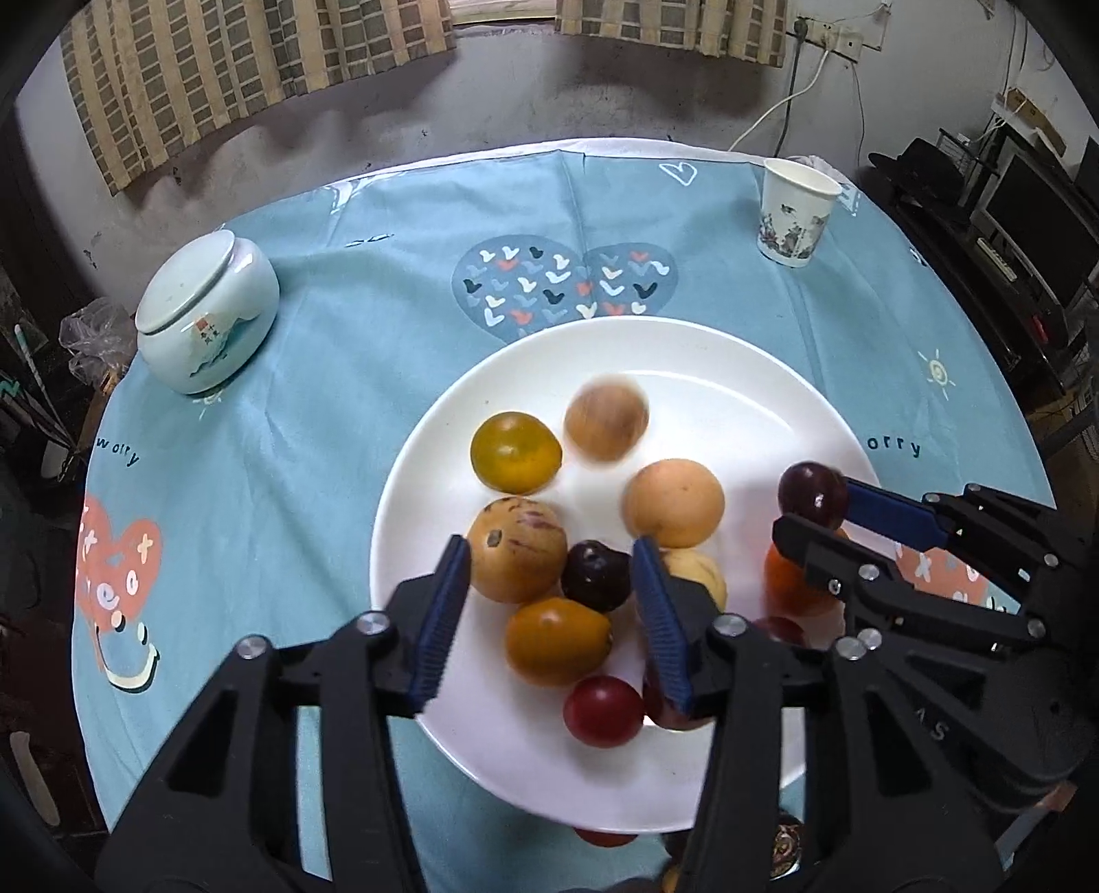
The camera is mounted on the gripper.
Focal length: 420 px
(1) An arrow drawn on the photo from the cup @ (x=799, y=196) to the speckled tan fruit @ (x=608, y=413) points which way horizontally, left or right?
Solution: left
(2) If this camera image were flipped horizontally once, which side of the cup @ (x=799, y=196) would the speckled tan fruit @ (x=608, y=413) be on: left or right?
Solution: right
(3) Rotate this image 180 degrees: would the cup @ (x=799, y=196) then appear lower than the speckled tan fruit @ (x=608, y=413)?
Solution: yes
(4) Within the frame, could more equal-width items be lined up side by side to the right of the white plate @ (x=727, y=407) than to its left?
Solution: no
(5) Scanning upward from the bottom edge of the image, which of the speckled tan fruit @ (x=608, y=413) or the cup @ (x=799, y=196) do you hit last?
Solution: the cup
